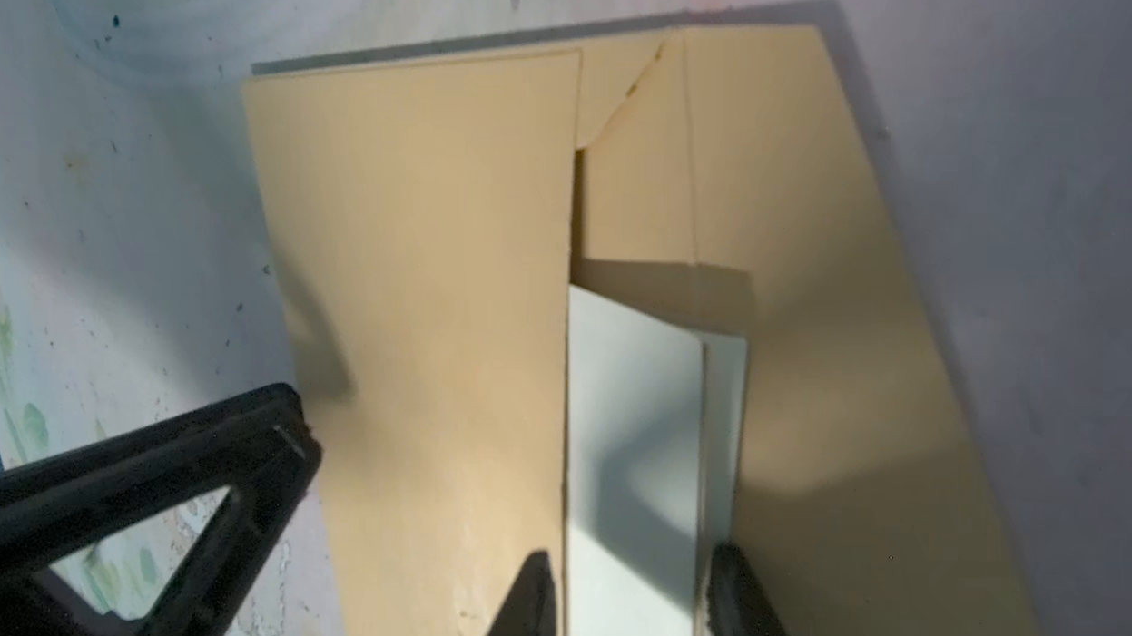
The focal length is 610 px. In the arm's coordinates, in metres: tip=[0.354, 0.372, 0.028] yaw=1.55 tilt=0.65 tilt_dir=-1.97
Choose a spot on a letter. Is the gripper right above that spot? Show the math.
Letter: at (634, 463)
Where the gripper would land: (643, 553)
Error right in the image ≈ -0.001 m
Error up in the image ≈ 0.015 m
Image right, in the arm's axes = (cos(yaw), sin(yaw)) = (cos(1.55), sin(1.55)) = (0.021, 1.000)
Image up, in the arm's axes = (-sin(yaw), cos(yaw)) = (-1.000, 0.021)
Move = error right × image right + error up × image up = -0.001 × (0.021, 1.000) + 0.015 × (-1.000, 0.021) = (-0.015, -0.001) m
Target = tip + move = (0.354, 0.372) + (-0.015, -0.001) = (0.339, 0.371) m
Distance to move = √((-0.015)² + (-0.001)²) = 0.015 m
Lined up (within 0.02 m)? 0.015 < 0.02, so yes
